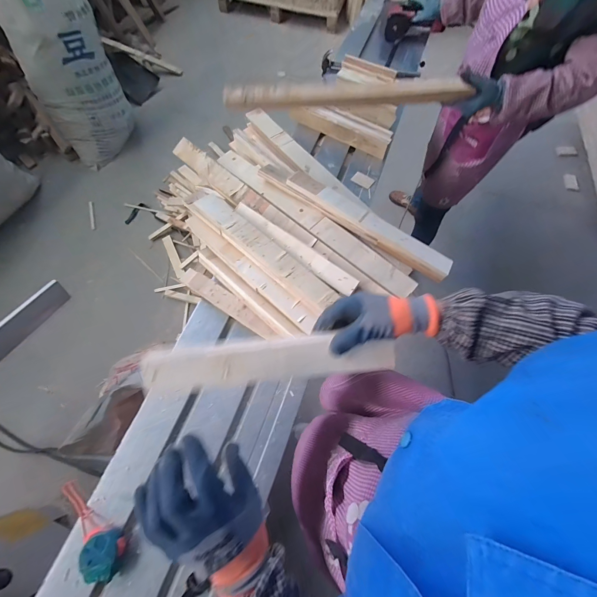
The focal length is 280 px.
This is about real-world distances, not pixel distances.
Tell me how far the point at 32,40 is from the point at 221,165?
5.586 ft

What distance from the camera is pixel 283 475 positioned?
0.566 meters

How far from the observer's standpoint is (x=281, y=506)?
21.36 inches

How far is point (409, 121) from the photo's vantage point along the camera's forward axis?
1487 mm

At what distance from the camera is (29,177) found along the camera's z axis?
1.798 metres

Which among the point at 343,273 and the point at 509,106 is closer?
the point at 343,273

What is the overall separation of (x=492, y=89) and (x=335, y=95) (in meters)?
0.370

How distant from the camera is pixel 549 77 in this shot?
67.2 centimetres

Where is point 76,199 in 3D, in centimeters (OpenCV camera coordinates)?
(-140.7, -62.9, 180.2)

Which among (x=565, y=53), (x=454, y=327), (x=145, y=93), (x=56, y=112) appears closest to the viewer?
(x=454, y=327)

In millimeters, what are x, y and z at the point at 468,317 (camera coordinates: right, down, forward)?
(199, 22, 332)

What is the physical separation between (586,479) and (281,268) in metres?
0.496

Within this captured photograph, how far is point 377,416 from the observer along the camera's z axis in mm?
656

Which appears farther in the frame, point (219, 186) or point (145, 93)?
point (145, 93)

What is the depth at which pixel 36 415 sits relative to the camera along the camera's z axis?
1.305 meters

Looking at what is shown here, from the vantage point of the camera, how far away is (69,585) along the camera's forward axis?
48.1 cm

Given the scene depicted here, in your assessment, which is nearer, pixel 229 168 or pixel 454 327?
pixel 454 327

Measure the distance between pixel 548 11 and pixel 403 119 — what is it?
0.913 meters

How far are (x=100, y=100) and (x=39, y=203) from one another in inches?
29.98

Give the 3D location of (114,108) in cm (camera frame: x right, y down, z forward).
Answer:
(-114.7, -118.6, 177.4)

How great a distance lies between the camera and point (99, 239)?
1.678 meters

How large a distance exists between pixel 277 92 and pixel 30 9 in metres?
1.742

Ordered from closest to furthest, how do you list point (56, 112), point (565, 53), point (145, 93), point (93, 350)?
1. point (565, 53)
2. point (93, 350)
3. point (56, 112)
4. point (145, 93)
